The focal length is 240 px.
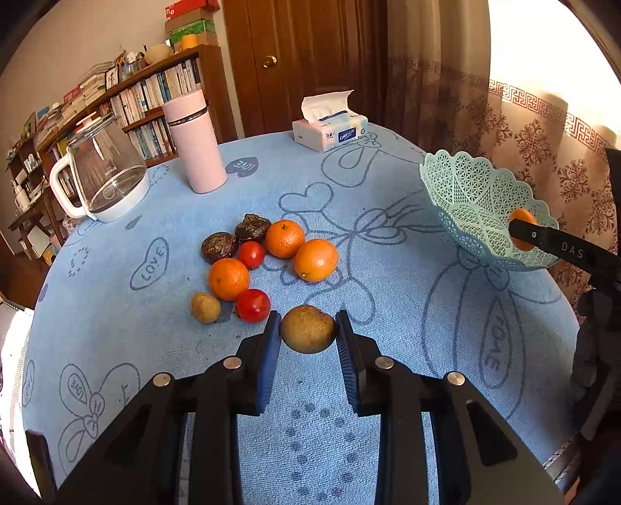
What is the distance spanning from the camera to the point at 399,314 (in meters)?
0.191

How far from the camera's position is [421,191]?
1.010 feet

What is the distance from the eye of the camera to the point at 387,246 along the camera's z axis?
0.803 ft

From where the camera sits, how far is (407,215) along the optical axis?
27.7 centimetres

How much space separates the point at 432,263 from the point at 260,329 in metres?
0.180

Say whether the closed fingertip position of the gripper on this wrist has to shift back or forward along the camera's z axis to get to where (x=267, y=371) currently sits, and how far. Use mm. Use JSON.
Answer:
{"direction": "back", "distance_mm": 52}

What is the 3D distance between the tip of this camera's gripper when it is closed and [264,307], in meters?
0.070

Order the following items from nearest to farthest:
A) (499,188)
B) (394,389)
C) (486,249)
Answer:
(394,389)
(486,249)
(499,188)

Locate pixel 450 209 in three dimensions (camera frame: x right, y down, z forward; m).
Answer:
(0.192, -0.063, 0.276)

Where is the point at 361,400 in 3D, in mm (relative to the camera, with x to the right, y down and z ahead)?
(17, 45, 63)

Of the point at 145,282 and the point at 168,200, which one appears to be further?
the point at 168,200

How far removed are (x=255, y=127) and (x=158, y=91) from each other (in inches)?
23.64

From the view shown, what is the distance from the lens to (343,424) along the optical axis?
136 mm

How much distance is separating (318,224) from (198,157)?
208mm

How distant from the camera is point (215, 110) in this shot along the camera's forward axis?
35.84 inches

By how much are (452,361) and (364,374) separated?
13.9 cm

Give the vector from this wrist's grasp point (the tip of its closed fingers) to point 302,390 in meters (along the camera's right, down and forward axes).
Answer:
(-0.003, 0.065, 0.026)

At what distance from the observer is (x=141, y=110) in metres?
0.864

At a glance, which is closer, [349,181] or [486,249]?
[486,249]

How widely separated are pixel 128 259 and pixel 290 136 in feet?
1.284

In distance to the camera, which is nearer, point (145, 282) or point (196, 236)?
point (145, 282)

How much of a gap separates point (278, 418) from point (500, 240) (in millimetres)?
315

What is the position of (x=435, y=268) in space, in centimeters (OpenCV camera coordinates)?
(13.0, 1.2, 22.0)

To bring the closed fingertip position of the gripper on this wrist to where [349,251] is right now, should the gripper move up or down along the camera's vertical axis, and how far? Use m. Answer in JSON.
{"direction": "up", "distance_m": 0.040}

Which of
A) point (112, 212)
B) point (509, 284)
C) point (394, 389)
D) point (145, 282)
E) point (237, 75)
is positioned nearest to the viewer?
point (394, 389)

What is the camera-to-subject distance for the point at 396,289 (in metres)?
0.208

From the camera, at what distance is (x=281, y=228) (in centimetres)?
22.9
